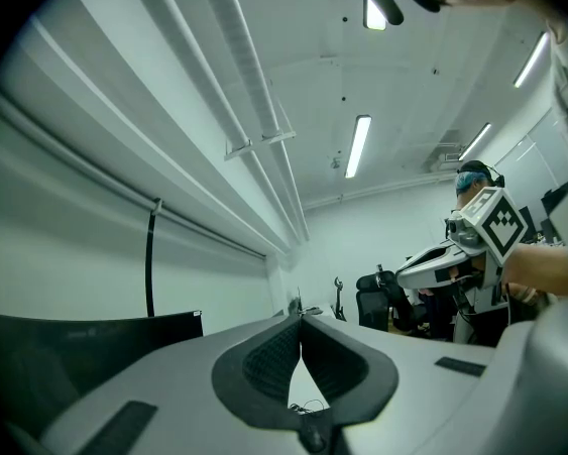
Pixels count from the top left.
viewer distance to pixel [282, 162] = 3.5 feet
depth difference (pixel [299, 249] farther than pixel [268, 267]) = 2.9 feet
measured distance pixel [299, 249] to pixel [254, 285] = 5.4 feet
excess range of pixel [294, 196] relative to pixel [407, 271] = 4.3 feet
